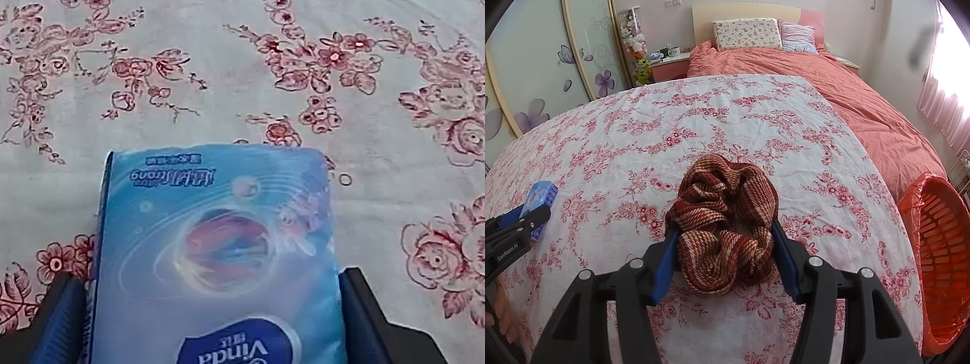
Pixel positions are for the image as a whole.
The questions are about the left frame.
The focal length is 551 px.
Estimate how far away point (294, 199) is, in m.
0.118
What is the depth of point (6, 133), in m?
0.158
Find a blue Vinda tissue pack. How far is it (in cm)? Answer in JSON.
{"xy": [218, 308], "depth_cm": 10.2}
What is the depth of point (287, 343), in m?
0.097
